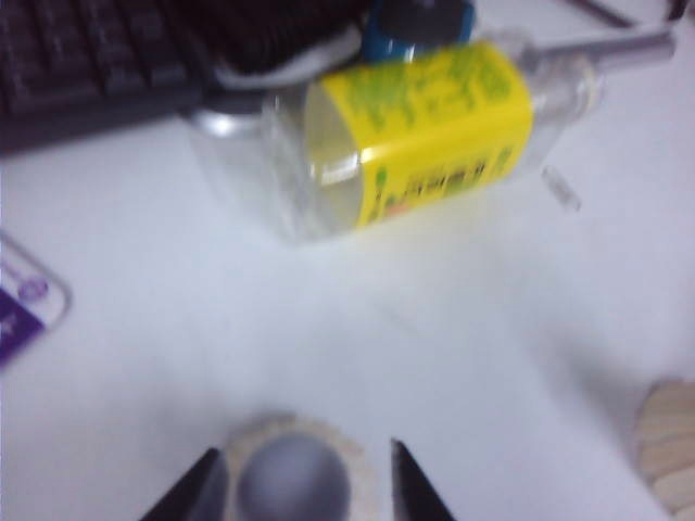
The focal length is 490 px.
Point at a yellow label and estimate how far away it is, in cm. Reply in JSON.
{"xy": [440, 124], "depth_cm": 19.7}
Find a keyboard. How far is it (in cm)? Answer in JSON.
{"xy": [88, 65], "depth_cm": 22.1}
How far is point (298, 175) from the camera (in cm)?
19.4
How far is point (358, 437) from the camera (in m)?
0.189
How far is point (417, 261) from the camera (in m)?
0.231
